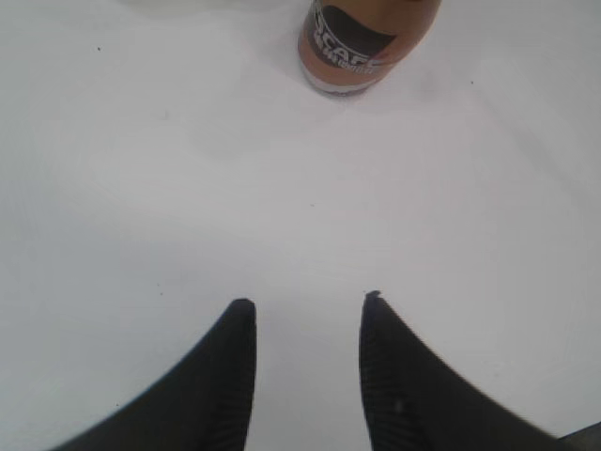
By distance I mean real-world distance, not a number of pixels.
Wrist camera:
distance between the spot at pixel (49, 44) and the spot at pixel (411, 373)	26.3 cm.
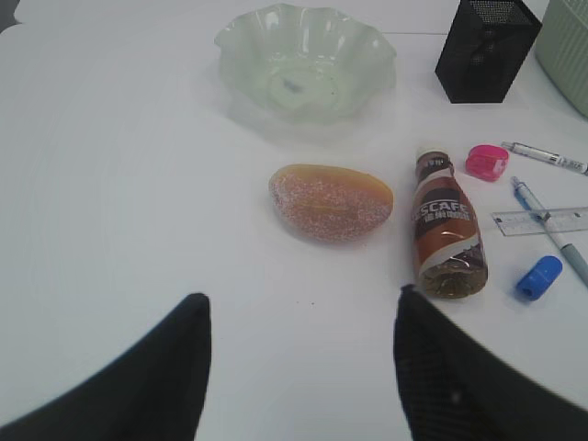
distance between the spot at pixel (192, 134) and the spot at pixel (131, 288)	19.7 cm.
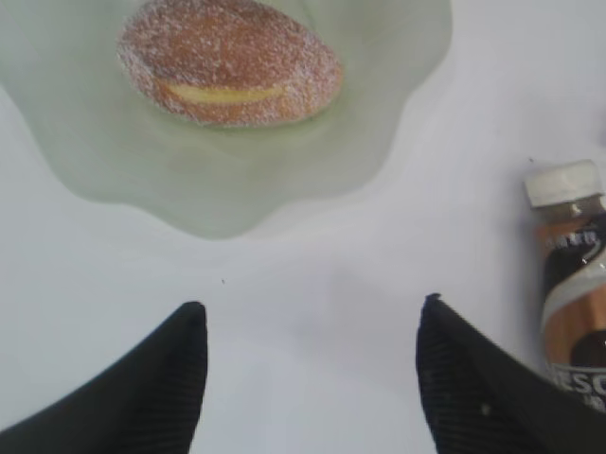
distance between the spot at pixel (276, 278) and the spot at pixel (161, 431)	18.3 cm.
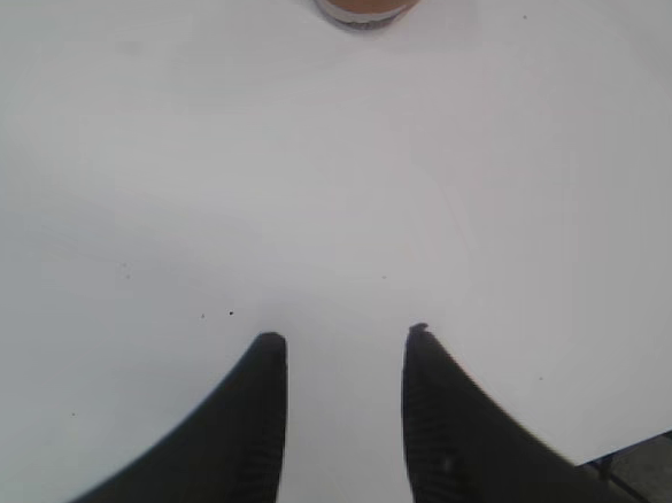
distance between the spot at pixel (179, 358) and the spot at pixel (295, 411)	6.0 cm.
